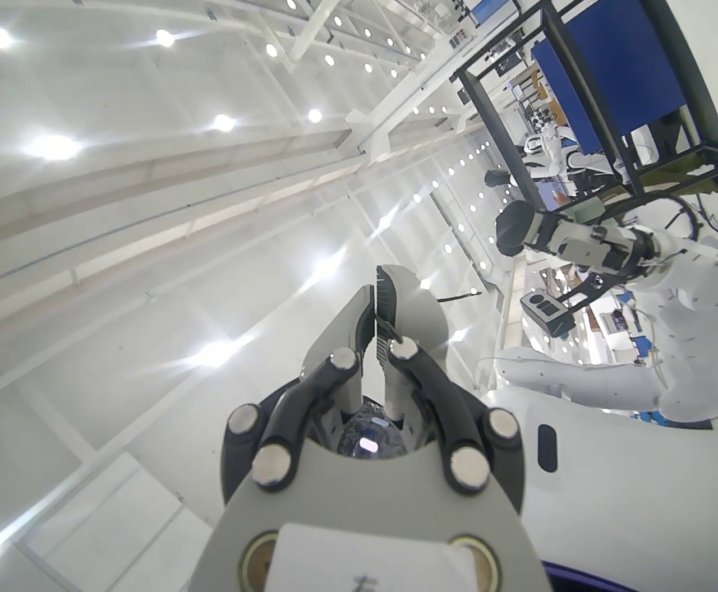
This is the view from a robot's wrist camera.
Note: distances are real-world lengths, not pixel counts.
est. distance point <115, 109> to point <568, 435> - 4.69 m
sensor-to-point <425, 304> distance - 0.10 m
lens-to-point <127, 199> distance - 2.94 m
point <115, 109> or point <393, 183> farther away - point <393, 183>
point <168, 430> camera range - 2.55 m
